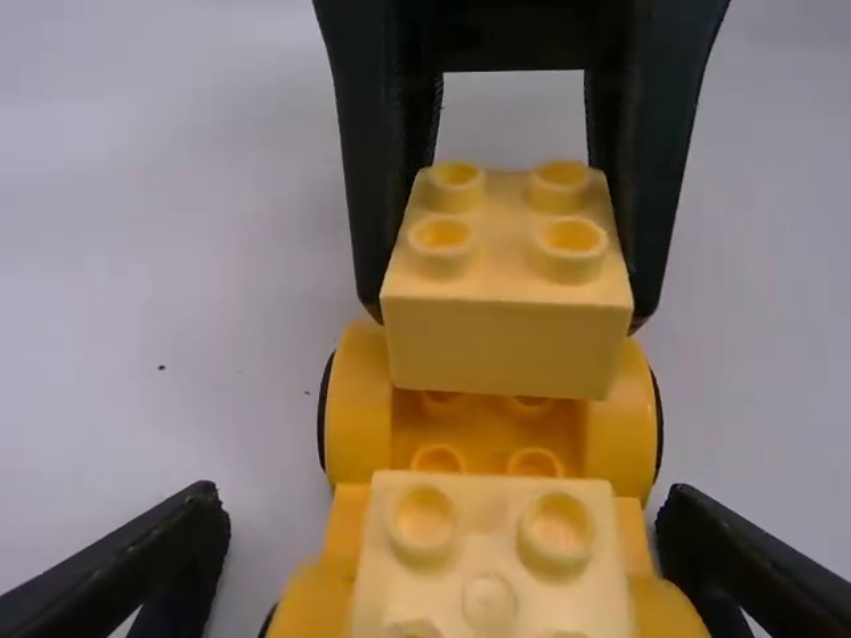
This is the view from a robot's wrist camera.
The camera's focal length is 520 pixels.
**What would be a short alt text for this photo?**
Black gripper holding a toy brick over a wheeled toy

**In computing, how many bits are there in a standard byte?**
Eight

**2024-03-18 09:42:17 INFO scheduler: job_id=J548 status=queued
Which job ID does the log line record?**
J548

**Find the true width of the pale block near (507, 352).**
33 millimetres

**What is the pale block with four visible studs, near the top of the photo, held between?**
Two black gripper fingers

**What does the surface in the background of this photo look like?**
It is a plain, pale surface with a few small dark specks.

